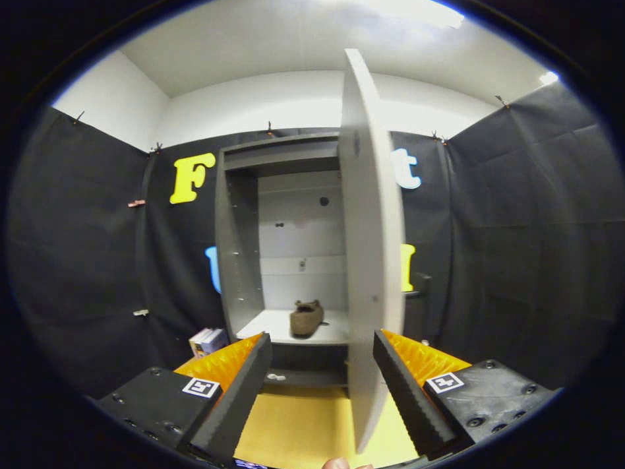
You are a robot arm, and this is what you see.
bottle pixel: Not in the image.
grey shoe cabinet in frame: Yes.
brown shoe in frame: Yes.
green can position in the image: Can't see any green can.
